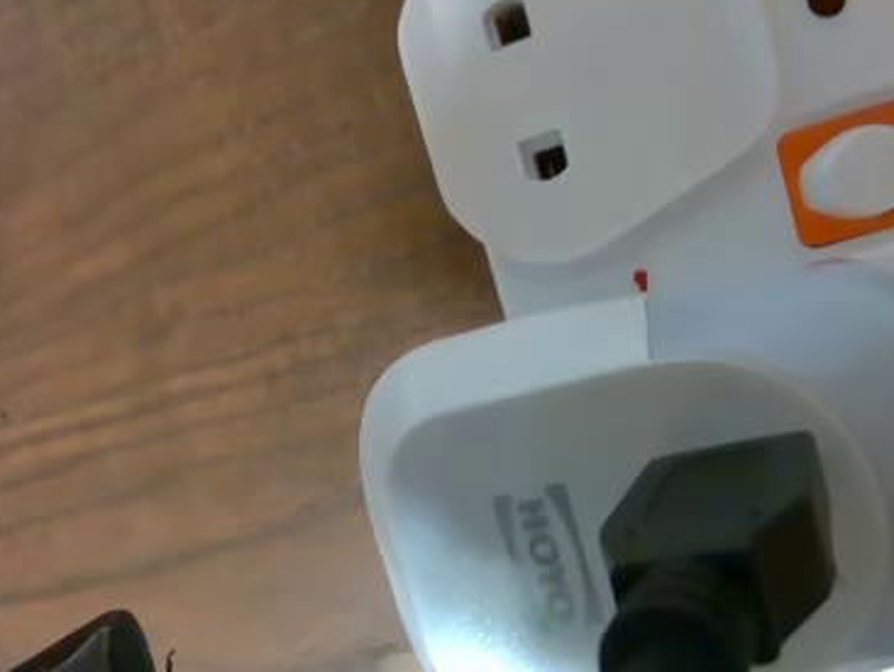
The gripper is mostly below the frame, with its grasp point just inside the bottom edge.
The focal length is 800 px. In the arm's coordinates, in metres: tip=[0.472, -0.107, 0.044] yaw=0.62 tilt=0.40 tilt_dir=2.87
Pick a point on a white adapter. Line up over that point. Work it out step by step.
White adapter: pixel (479, 458)
Where the gripper would land: (521, 656)
Offset right in the image ≈ -0.003 m
Offset up in the image ≈ 0.025 m
Image right, in the arm's axes = (cos(yaw), sin(yaw)) = (cos(0.62), sin(0.62)) = (0.814, 0.581)
Image up, in the arm's axes = (-sin(yaw), cos(yaw)) = (-0.581, 0.814)
Move = offset right × image right + offset up × image up = -0.003 × (0.814, 0.581) + 0.025 × (-0.581, 0.814) = (-0.017, 0.019) m
New position = tip + move = (0.472, -0.107) + (-0.017, 0.019) = (0.455, -0.088) m
Length of the move = √((-0.017)² + 0.019²) = 0.025 m
Lined up before moving (within 0.02 m)? 0.025 ≥ 0.02, so no
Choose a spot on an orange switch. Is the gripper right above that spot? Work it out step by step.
Orange switch: pixel (865, 169)
Where the gripper would land: (521, 656)
Offset right in the image ≈ 0.038 m
Offset up in the image ≈ 0.059 m
Image right, in the arm's axes = (cos(yaw), sin(yaw)) = (cos(0.62), sin(0.62)) = (0.814, 0.581)
Image up, in the arm's axes = (-sin(yaw), cos(yaw)) = (-0.581, 0.814)
Move = offset right × image right + offset up × image up = 0.038 × (0.814, 0.581) + 0.059 × (-0.581, 0.814) = (-0.003, 0.070) m
New position = tip + move = (0.472, -0.107) + (-0.003, 0.070) = (0.469, -0.037) m
Length of the move = √((-0.003)² + 0.070²) = 0.070 m
Lined up (within 0.02 m)? 0.070 ≥ 0.02, so no
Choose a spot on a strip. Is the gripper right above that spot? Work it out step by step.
Strip: pixel (580, 76)
Where the gripper would land: (521, 656)
Offset right in the image ≈ 0.002 m
Offset up in the image ≈ 0.071 m
Image right, in the arm's axes = (cos(yaw), sin(yaw)) = (cos(0.62), sin(0.62)) = (0.814, 0.581)
Image up, in the arm's axes = (-sin(yaw), cos(yaw)) = (-0.581, 0.814)
Move = offset right × image right + offset up × image up = 0.002 × (0.814, 0.581) + 0.071 × (-0.581, 0.814) = (-0.040, 0.059) m
New position = tip + move = (0.472, -0.107) + (-0.040, 0.059) = (0.432, -0.048) m
Length of the move = √((-0.040)² + 0.059²) = 0.071 m
Lined up (within 0.02 m)? 0.071 ≥ 0.02, so no
